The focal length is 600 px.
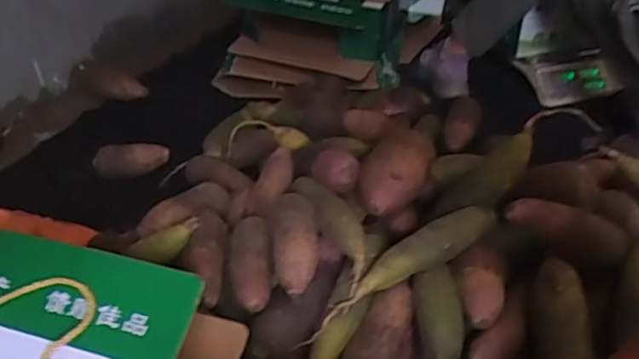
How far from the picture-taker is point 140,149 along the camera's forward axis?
114.3 centimetres

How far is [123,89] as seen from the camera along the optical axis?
4.610 ft

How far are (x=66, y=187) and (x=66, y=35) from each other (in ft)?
1.850

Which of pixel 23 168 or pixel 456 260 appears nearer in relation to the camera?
pixel 456 260

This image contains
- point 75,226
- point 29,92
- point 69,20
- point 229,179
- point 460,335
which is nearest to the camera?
point 460,335

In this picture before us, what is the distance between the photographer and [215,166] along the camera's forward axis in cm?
114.6

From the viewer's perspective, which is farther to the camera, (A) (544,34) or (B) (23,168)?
(A) (544,34)

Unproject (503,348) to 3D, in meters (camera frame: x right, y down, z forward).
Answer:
(0.228, 0.209, 0.743)

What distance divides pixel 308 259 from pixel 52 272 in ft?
0.969

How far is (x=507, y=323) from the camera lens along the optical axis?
75.2 cm

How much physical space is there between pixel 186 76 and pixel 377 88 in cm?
48.7

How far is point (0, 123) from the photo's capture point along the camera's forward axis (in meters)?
1.264

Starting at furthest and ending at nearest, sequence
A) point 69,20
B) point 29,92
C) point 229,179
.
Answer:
point 69,20
point 29,92
point 229,179

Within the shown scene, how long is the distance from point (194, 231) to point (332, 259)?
191mm

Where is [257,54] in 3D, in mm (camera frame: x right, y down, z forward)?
(-141, -287, 1374)

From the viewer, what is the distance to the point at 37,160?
3.625 ft

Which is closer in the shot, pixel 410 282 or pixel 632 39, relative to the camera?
pixel 410 282

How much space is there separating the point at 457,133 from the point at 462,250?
23.71 inches

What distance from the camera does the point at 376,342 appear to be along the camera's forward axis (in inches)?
28.80

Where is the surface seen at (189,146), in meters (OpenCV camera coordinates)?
(-0.327, -0.083, 1.513)

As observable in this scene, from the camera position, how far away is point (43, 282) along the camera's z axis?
575 millimetres

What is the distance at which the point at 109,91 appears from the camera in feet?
4.644

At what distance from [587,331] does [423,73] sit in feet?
3.153
